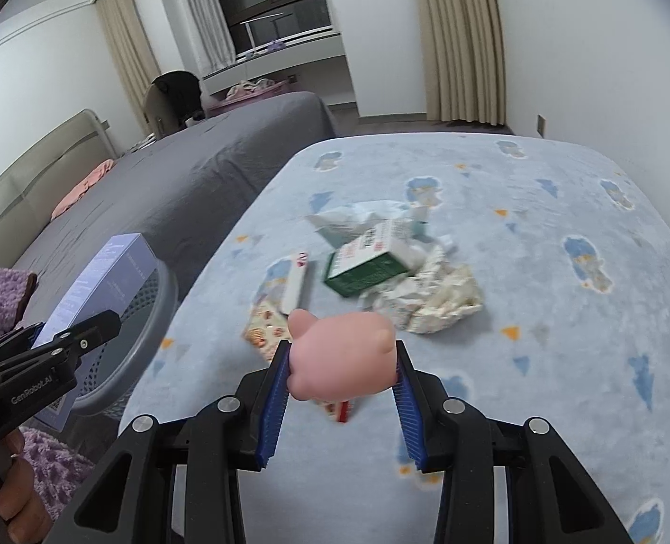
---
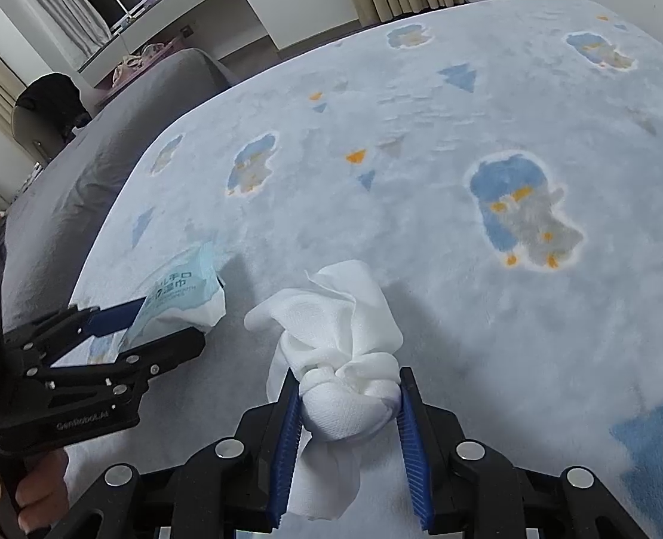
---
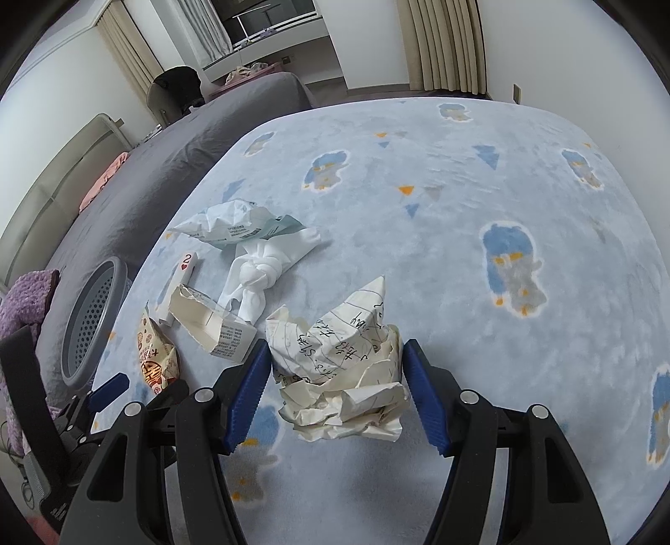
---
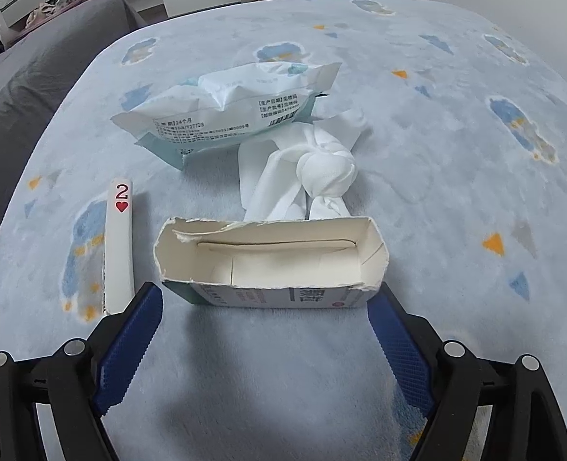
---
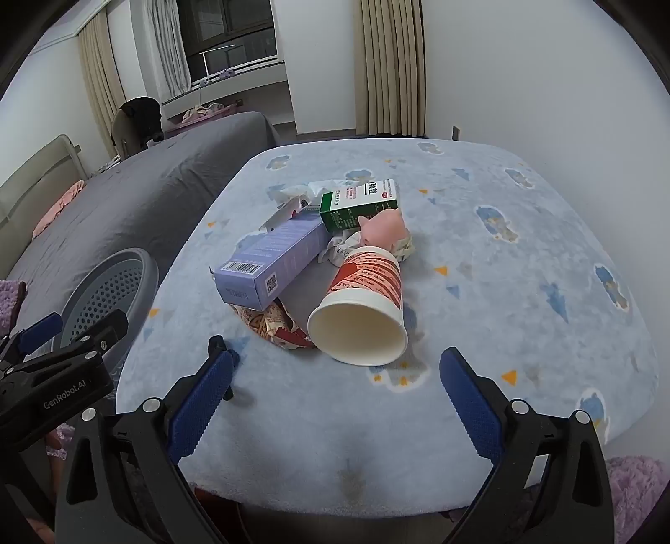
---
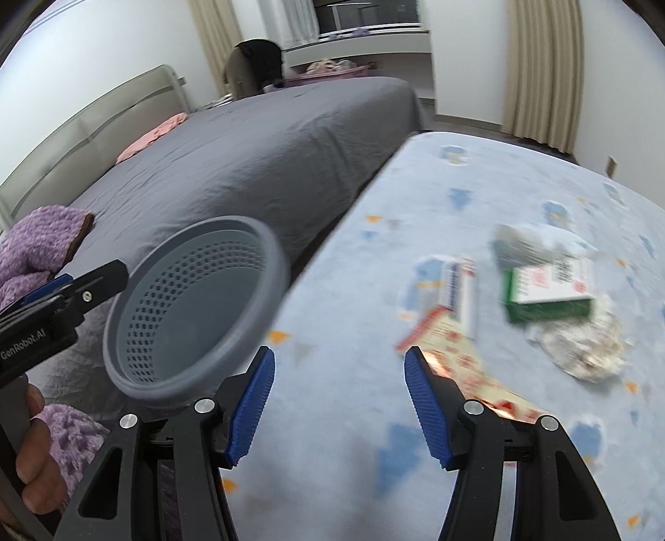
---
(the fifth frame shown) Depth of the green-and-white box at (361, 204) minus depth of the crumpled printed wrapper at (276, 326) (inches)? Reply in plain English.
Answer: Around 1.7 inches deeper.
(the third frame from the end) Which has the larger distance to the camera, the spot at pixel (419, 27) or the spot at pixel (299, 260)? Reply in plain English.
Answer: The spot at pixel (419, 27) is farther.
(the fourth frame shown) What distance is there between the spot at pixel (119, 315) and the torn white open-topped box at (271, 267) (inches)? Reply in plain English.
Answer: The distance is about 2.4 inches.
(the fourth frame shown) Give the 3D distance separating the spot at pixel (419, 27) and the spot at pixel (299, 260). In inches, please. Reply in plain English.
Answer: 14.8 inches
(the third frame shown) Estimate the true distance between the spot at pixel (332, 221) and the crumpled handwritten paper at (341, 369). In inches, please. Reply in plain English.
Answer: Just about 6.6 inches.
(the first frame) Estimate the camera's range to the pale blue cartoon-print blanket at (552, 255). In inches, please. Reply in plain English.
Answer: The camera is 9.7 inches from the pale blue cartoon-print blanket at (552, 255).
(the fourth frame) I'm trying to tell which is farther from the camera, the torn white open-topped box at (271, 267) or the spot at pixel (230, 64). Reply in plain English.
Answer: The spot at pixel (230, 64) sits farther back.
